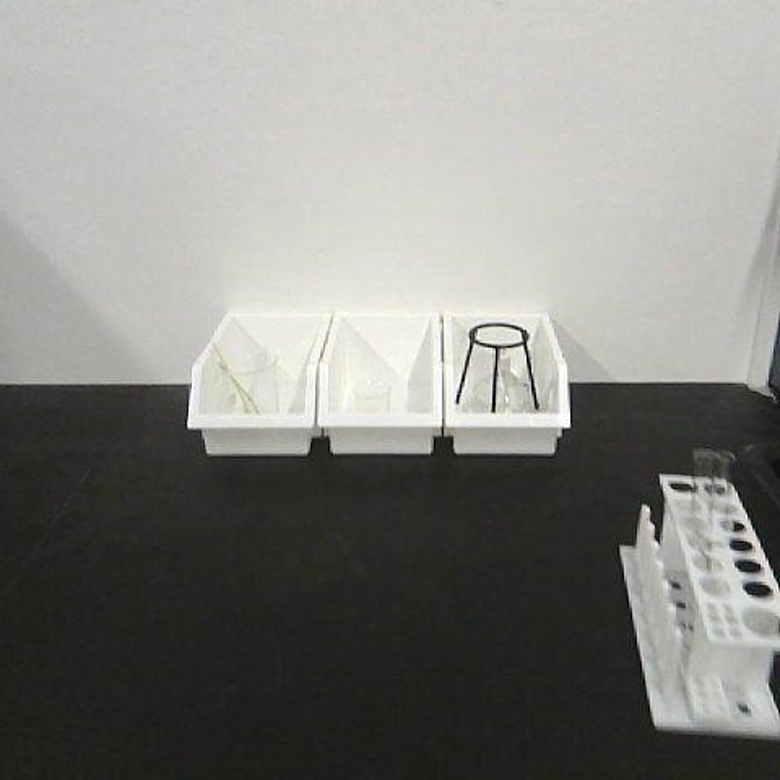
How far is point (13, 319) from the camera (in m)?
1.18
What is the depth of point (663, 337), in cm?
118.3
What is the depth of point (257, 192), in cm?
110.0
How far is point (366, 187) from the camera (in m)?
1.10
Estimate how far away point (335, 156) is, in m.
1.08
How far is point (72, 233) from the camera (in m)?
1.13
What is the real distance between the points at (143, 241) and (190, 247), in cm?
6.8
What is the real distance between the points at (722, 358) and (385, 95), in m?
0.63
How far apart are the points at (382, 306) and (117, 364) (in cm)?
41.6
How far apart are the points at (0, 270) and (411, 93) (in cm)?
63.9
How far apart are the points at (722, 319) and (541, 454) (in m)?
0.38
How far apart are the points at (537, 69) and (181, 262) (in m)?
0.56
